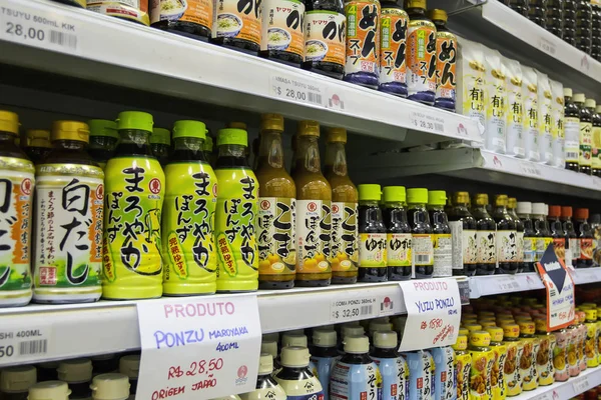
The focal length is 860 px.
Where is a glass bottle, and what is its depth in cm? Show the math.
Location: (275, 210)
Opposite edges: (271, 114), (277, 288)
Size in pixels = sqrt((277 - 271)^2 + (288 - 114)^2) = 174 px
Physical size ≈ 22.2 cm
Distance from the camera = focal length * physical size / size in pixels = 860 * 22.2 / 174 = 109.7 cm
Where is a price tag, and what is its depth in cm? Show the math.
Location: (430, 313)
Opposite edges: (423, 348), (437, 279)
Size in pixels = sqrt((437 - 423)^2 + (348 - 279)^2) = 70 px
Physical size ≈ 10.3 cm
Distance from the camera = focal length * physical size / size in pixels = 860 * 10.3 / 70 = 126.5 cm
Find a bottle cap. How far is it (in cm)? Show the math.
Location: (70, 131)
Opposite edges: (52, 129), (89, 133)
Size in pixels = sqrt((89 - 52)^2 + (133 - 129)^2) = 37 px
Physical size ≈ 3.9 cm
Distance from the camera = focal length * physical size / size in pixels = 860 * 3.9 / 37 = 90.6 cm
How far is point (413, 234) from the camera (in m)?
1.302
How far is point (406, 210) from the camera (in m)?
1.308
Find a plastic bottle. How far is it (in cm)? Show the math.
Location: (132, 213)
Opposite edges: (130, 297), (134, 111)
Size in pixels = sqrt((134 - 130)^2 + (297 - 111)^2) = 186 px
Physical size ≈ 20.5 cm
Distance from the camera = focal length * physical size / size in pixels = 860 * 20.5 / 186 = 94.8 cm
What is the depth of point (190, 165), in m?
0.982
